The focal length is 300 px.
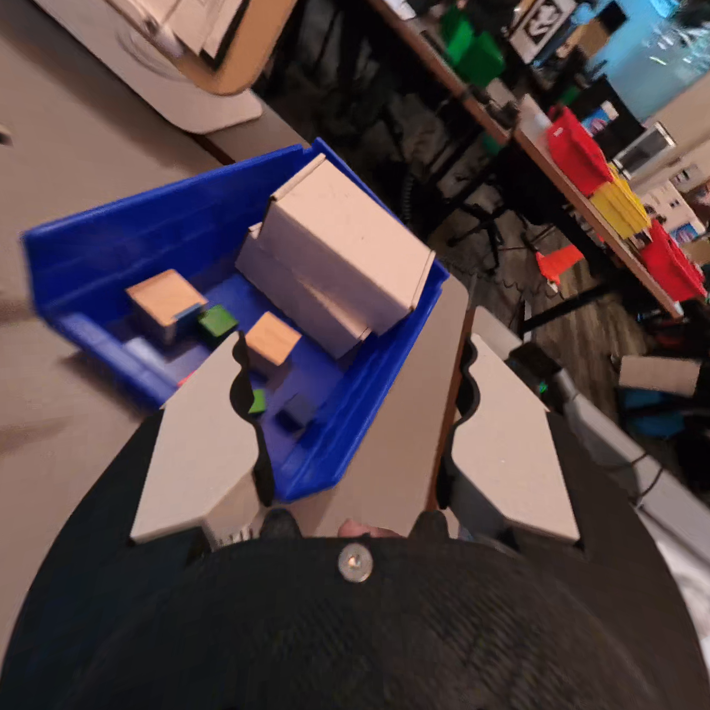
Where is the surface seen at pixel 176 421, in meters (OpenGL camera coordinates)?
(-0.049, -0.018, -0.081)

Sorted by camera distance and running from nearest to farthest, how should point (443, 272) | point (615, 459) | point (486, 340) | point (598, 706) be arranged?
1. point (598, 706)
2. point (443, 272)
3. point (486, 340)
4. point (615, 459)

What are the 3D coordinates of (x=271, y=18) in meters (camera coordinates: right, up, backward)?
(-0.072, 0.291, -0.258)

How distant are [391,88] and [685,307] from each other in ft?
14.959

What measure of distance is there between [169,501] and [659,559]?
9.4 cm

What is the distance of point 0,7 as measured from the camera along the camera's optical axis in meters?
0.300

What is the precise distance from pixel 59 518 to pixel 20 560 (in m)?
0.024

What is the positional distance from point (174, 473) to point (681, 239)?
8.140ft

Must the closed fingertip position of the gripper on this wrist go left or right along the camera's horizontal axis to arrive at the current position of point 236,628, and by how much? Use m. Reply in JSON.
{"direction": "left", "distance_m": 0.017}

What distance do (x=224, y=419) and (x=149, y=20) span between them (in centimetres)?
37.2

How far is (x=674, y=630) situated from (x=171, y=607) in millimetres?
77

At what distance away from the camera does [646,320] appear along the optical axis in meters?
4.167

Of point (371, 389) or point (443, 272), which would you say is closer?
point (371, 389)

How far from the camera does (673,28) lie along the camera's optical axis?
14.177 feet

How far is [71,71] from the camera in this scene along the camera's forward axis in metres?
0.314

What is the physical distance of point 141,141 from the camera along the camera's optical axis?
0.326 metres

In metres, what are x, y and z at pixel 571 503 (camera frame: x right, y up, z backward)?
(0.045, -0.031, -0.063)

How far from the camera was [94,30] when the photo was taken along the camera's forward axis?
13.56 inches

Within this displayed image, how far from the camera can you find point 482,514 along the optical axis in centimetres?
6.4

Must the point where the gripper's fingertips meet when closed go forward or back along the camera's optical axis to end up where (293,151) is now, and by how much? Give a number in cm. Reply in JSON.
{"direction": "forward", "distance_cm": 14.2}

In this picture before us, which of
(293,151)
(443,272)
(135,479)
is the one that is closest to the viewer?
(135,479)

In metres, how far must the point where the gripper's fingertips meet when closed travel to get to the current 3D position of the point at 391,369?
0.106

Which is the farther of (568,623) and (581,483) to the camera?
(581,483)

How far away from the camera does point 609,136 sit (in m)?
1.758

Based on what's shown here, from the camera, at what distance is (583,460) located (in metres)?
0.071

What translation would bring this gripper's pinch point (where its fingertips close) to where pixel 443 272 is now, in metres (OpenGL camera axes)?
(0.105, 0.084, -0.202)

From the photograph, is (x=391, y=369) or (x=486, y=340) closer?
(x=391, y=369)
